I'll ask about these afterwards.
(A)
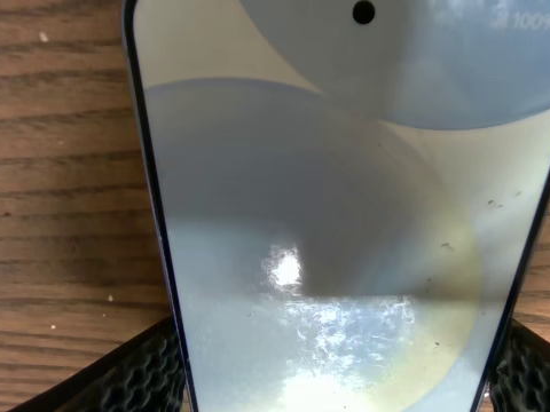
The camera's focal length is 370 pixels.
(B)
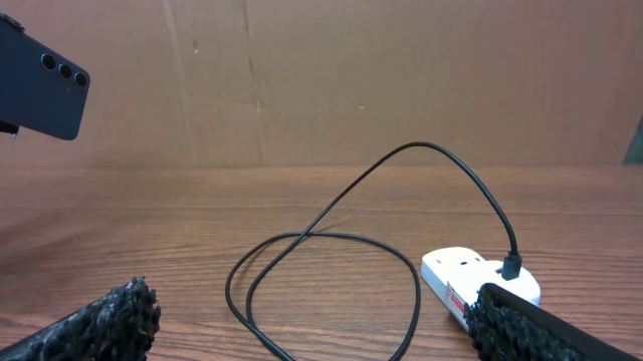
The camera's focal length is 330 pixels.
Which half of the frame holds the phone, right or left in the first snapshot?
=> Right.
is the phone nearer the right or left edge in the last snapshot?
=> Left.
